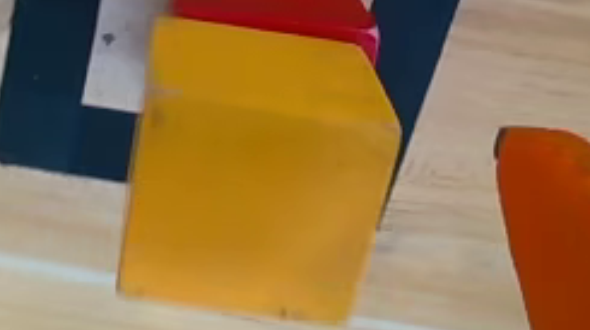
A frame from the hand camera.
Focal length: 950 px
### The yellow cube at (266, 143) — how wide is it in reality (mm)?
About 41mm.

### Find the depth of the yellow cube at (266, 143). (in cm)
About 14.8cm.

